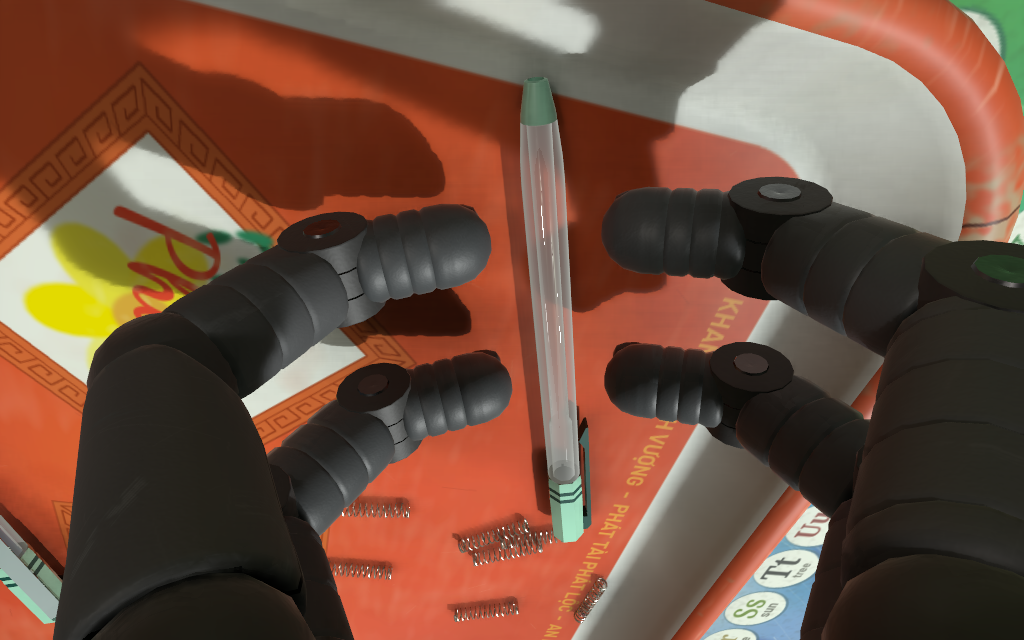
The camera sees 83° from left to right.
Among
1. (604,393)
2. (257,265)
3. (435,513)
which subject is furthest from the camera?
(435,513)

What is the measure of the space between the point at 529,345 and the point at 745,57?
0.260ft

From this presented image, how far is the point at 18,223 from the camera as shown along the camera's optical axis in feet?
0.401

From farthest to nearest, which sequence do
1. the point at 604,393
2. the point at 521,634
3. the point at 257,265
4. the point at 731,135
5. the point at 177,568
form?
the point at 521,634
the point at 604,393
the point at 731,135
the point at 257,265
the point at 177,568

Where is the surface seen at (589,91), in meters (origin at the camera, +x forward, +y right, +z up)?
(0.113, 0.015, 0.045)

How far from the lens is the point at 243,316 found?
85 mm

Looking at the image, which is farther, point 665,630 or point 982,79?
point 665,630

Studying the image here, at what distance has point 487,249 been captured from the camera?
10.8 centimetres

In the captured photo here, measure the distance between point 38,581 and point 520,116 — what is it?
193mm

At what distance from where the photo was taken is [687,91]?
0.113 m

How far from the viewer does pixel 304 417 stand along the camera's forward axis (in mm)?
158

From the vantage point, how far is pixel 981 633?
38 mm

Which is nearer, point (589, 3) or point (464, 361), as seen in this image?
point (589, 3)

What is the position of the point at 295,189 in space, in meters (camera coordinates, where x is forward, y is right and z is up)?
(0.121, -0.046, 0.027)

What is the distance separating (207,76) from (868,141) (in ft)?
0.419

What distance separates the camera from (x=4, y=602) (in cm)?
19.8

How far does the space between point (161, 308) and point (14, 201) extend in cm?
3.4

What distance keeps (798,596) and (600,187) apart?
199 millimetres

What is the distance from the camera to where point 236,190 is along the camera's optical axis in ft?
0.396

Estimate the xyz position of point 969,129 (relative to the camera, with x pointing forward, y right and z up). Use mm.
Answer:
(101, 80, 33)

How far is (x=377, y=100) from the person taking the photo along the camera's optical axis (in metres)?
0.112

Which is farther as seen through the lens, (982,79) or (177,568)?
(982,79)

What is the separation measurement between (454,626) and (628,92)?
0.661 feet
